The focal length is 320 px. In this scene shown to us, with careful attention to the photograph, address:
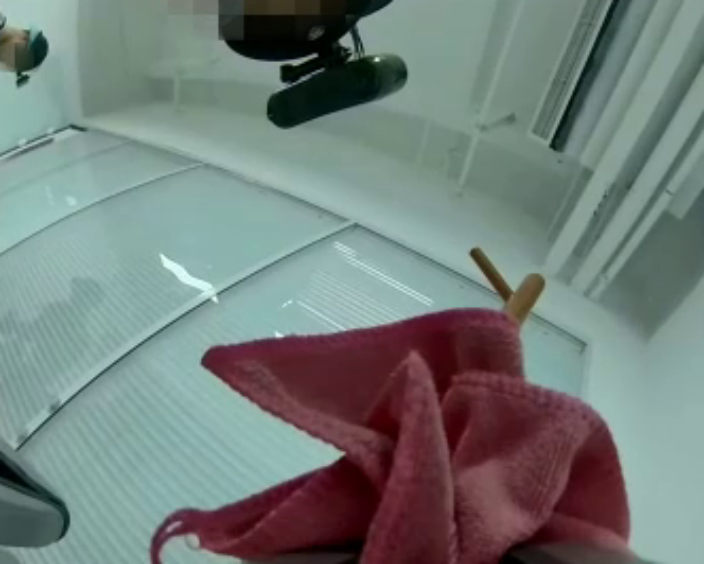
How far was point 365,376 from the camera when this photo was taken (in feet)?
0.33

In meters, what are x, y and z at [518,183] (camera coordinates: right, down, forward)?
(1.015, -0.684, 1.902)

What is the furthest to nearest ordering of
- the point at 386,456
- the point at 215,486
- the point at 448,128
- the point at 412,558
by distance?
the point at 448,128 > the point at 215,486 > the point at 386,456 > the point at 412,558

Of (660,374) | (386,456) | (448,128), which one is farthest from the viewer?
(448,128)

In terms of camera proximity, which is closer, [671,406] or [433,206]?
[671,406]

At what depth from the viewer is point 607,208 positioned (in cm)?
113.1

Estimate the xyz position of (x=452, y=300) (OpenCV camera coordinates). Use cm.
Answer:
(34.0, 5.4, 106.9)

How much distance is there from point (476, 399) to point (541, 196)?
2.17m

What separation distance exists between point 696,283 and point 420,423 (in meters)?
1.56

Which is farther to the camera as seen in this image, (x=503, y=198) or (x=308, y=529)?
(x=503, y=198)

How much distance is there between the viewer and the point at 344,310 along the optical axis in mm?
962

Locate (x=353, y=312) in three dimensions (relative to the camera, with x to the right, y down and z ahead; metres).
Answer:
(0.002, 0.088, 0.959)

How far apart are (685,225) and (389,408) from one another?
184.9 centimetres

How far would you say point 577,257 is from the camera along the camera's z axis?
128.7 cm

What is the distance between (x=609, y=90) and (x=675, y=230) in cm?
74.0

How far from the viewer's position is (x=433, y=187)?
1.97m

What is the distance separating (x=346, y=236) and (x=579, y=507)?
4.218 feet

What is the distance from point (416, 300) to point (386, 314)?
135 mm

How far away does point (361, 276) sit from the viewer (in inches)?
43.65

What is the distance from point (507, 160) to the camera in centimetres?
188.3

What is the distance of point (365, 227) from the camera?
1.40 metres

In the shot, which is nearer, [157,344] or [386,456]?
[386,456]

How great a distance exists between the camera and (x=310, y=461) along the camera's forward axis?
1.904 ft
